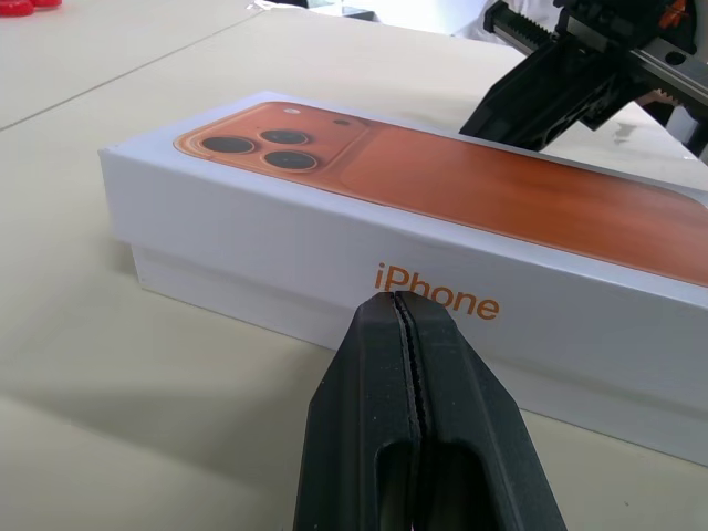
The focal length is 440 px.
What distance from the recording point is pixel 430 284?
103 millimetres

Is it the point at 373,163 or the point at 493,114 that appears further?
the point at 493,114

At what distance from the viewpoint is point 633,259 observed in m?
0.103

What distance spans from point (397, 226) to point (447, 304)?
2.3cm

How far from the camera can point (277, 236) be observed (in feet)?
0.368

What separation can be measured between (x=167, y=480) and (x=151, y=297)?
64 mm

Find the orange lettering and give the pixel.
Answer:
[437,292]

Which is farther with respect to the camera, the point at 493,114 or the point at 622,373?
the point at 493,114

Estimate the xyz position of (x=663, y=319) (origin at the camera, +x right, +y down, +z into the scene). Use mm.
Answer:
(67, 11, 93)

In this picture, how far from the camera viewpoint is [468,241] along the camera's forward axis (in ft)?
0.321

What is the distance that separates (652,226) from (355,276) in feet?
0.288

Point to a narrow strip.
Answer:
[222, 292]

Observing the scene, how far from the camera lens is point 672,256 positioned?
107 mm

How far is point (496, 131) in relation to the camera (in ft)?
0.602

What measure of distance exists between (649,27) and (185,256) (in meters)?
0.186

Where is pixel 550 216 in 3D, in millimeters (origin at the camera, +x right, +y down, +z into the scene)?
(53, -14, 118)

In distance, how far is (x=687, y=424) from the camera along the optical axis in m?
0.106

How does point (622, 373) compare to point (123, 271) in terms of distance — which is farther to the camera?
point (123, 271)

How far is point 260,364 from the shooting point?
0.125 meters
